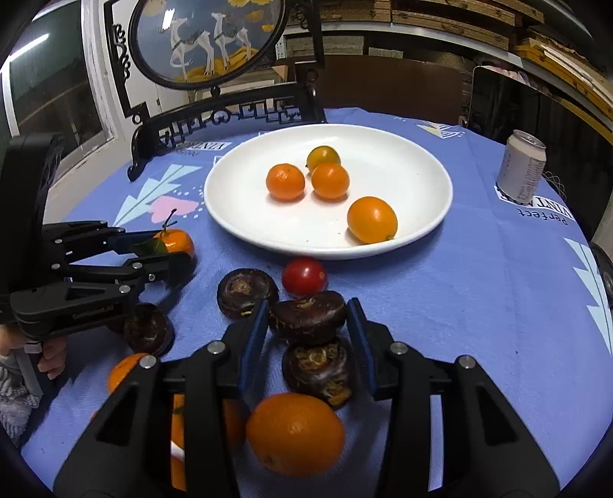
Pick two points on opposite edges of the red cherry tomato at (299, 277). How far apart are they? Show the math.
Actual span ≈ 2.9 cm
Endpoints: (282, 283), (324, 269)
Span in the image = √((324 - 282)² + (283 - 269)²) = 44 px
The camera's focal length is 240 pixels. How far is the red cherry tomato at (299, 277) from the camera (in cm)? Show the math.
Distance from the camera = focal length × actual span / span in the image = 240 × 2.9 / 44 = 15.8 cm
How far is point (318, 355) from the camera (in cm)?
11.3
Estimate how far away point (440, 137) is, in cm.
36.2
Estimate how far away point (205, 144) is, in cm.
40.8
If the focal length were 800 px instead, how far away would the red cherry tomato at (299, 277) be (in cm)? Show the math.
Distance from the camera = focal length × actual span / span in the image = 800 × 2.9 / 44 = 52.7 cm
